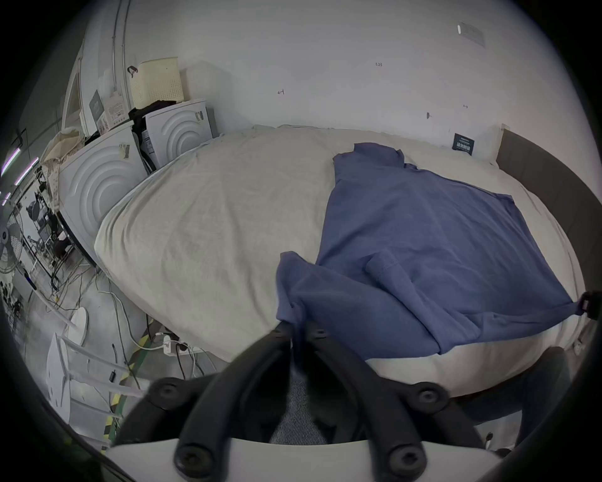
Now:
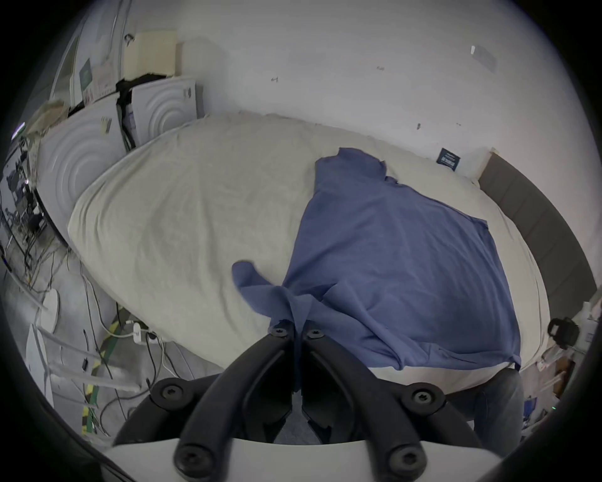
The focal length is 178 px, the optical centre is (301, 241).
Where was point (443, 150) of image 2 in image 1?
[456, 135]
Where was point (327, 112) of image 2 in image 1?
[337, 115]
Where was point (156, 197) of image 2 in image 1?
[180, 206]
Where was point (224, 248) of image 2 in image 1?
[250, 241]
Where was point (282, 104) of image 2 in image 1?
[292, 114]
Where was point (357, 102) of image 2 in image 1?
[364, 101]
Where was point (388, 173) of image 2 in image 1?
[406, 161]
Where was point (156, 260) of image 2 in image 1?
[183, 260]
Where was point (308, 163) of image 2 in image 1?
[326, 160]
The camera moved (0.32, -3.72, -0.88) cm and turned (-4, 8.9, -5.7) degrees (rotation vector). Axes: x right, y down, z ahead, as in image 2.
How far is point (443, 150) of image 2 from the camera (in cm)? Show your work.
In image 1: (456, 135)
Lens distortion: too large to triangulate
Depth ≈ 85.6 cm
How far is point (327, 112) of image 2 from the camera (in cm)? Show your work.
In image 1: (337, 115)
Lens distortion: too large to triangulate
Depth ≈ 94.2 cm
